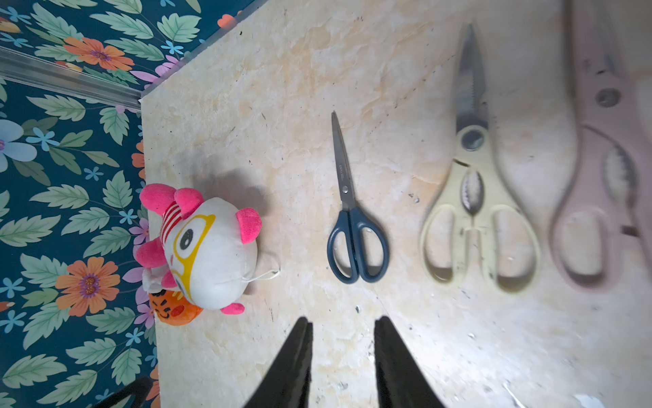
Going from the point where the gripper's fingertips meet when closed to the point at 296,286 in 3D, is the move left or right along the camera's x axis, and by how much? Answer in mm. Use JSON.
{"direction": "left", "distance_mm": 41}

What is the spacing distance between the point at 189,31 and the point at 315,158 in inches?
12.53

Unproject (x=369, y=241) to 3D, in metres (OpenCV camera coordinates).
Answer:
(0.039, 0.037, 0.227)

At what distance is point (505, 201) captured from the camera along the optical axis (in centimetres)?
16.4

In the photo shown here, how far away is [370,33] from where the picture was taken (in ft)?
0.731

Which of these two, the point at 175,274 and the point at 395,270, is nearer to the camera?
the point at 395,270

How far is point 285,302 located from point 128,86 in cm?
54.7

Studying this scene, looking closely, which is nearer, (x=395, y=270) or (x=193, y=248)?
(x=395, y=270)

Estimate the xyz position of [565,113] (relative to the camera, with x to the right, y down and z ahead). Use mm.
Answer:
(159, -55, 154)

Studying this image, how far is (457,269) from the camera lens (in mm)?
187

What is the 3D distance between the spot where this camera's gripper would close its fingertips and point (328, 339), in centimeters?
18.4

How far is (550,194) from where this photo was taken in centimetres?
15.8

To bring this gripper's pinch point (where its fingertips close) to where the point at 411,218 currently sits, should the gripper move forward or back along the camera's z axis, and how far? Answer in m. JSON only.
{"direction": "forward", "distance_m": 0.111}

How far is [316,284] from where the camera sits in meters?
0.260

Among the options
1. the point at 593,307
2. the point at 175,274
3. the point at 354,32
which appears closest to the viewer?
the point at 593,307

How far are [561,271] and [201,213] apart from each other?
0.321 meters

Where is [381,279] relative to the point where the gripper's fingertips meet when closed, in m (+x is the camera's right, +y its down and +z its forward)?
(0.049, 0.021, 0.126)

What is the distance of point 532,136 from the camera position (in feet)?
0.534

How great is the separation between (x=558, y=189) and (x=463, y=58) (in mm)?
114

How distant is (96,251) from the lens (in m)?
0.473

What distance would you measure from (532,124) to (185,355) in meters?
0.565

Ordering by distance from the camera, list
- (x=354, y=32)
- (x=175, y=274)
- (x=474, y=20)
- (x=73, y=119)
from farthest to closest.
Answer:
(x=73, y=119), (x=175, y=274), (x=354, y=32), (x=474, y=20)

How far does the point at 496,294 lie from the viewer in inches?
6.94

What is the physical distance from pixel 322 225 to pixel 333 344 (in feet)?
0.401

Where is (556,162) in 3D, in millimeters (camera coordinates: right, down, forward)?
(155, -25, 156)

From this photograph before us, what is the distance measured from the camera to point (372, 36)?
0.221 meters
